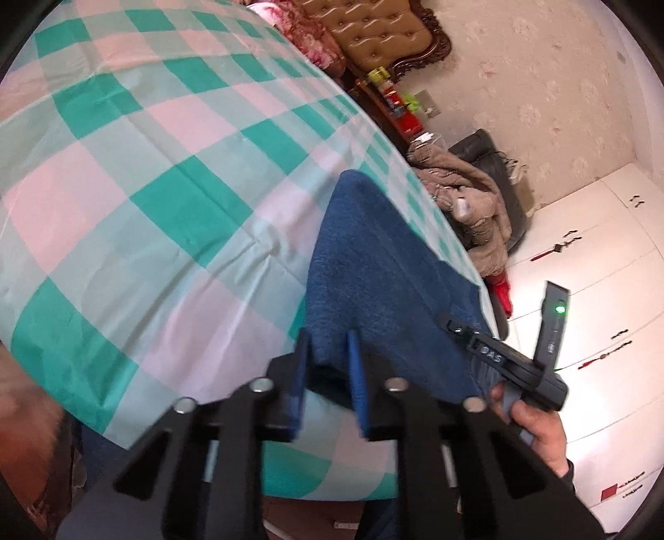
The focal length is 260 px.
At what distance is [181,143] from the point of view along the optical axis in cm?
12.6

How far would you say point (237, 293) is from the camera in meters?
0.124

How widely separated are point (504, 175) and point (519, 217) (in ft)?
1.015

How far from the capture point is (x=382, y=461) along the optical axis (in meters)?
0.145

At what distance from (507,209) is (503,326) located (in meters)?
0.651

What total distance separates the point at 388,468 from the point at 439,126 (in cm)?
165.9

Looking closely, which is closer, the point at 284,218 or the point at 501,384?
the point at 284,218

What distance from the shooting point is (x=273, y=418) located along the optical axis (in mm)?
66

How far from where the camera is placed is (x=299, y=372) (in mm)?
86

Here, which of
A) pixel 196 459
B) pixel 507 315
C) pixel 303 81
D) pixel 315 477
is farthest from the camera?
pixel 507 315

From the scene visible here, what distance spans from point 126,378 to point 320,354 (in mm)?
88

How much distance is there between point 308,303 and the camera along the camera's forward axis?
0.465 feet

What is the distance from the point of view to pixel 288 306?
5.74 inches

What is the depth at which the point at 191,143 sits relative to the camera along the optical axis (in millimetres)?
132

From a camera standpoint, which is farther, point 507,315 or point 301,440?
point 507,315

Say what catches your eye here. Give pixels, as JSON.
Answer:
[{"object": "pants", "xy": [374, 266]}]

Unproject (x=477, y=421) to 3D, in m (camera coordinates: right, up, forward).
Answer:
(0.042, -0.042, 0.055)

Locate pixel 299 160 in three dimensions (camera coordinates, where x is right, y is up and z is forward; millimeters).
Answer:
(-28, 102, 215)
